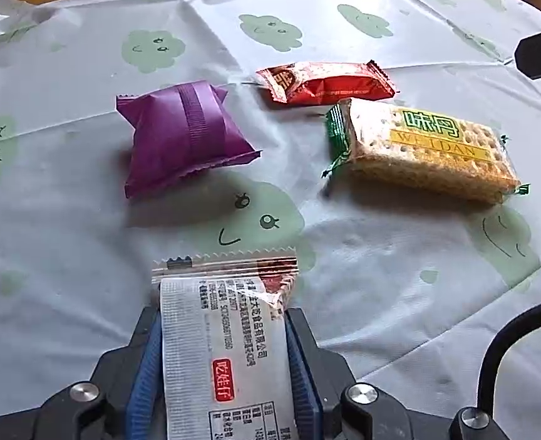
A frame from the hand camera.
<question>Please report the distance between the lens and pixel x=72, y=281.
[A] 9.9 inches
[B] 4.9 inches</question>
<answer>B</answer>
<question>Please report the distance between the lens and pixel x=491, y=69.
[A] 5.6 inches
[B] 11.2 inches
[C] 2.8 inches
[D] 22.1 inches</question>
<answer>B</answer>
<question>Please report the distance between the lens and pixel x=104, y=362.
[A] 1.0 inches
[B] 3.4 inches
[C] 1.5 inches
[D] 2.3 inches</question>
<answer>B</answer>
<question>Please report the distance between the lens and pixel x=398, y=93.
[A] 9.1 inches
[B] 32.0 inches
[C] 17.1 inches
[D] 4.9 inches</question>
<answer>A</answer>
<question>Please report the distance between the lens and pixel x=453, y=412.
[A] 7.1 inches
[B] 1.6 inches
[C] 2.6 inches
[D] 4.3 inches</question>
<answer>D</answer>
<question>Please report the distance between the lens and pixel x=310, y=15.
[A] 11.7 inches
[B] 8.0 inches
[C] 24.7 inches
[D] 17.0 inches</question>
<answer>A</answer>
